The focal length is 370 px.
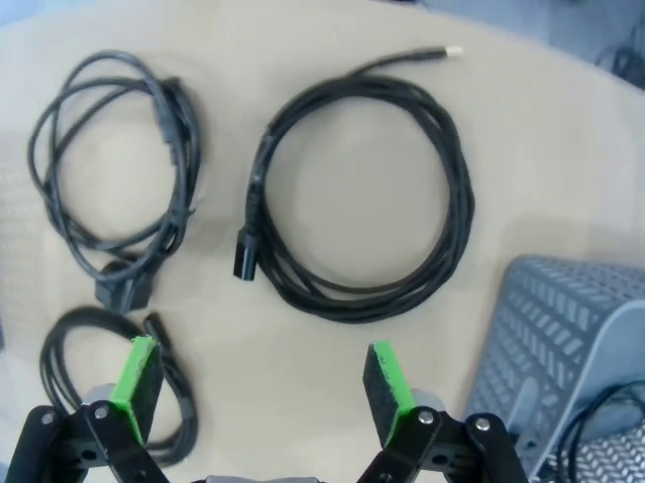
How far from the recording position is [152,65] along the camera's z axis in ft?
0.75

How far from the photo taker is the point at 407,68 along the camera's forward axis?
0.23 meters

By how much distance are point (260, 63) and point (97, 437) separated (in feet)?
0.76

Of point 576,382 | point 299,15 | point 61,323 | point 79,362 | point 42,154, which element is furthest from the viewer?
point 79,362

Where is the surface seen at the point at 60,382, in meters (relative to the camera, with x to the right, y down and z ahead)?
(-0.266, 0.141, 0.285)

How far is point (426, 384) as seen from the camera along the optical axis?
0.918 ft

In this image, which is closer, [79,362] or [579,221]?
[579,221]

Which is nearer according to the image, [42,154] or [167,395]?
[42,154]

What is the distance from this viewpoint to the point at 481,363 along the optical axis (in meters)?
0.27

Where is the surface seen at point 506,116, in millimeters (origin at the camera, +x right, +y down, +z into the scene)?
(132, -91, 232)

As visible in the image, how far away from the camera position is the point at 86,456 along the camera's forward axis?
75 mm

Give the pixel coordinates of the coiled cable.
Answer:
(460,201)

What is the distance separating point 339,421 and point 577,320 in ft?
0.69

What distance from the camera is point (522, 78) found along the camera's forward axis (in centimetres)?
22.5

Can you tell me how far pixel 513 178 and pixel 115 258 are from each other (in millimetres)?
309

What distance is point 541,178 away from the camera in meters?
0.24

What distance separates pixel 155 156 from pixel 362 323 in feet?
0.64

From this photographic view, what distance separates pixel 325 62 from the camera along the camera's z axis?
228 millimetres
